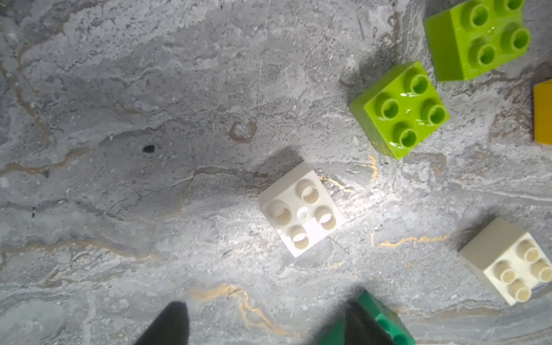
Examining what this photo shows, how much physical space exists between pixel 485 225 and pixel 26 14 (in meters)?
0.267

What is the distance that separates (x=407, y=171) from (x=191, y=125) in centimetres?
12.2

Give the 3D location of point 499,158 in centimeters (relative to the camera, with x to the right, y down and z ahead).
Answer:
(13.0, -0.7, 16.1)

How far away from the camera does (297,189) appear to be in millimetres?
131

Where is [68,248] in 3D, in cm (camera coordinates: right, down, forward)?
(-11.5, 3.9, 14.5)

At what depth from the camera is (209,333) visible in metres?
0.167

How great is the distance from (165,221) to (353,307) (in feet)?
0.345

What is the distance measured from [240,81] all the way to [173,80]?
0.033 meters

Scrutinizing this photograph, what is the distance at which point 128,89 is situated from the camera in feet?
0.429

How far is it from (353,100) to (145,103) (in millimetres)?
107

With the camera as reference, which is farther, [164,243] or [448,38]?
[164,243]

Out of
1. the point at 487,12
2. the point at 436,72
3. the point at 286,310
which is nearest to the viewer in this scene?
the point at 487,12

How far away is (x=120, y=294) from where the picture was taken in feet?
0.506

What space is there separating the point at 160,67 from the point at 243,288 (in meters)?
0.124

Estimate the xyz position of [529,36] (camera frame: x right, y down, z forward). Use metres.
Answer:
(0.112, -0.056, 0.122)

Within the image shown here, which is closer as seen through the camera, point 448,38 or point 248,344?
point 448,38

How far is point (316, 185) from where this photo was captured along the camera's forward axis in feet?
0.432

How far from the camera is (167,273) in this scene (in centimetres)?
15.5

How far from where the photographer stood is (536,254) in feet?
0.495

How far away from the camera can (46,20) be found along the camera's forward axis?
0.120 metres

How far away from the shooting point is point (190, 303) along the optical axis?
0.526ft

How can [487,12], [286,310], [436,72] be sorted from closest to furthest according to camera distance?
[487,12] → [436,72] → [286,310]
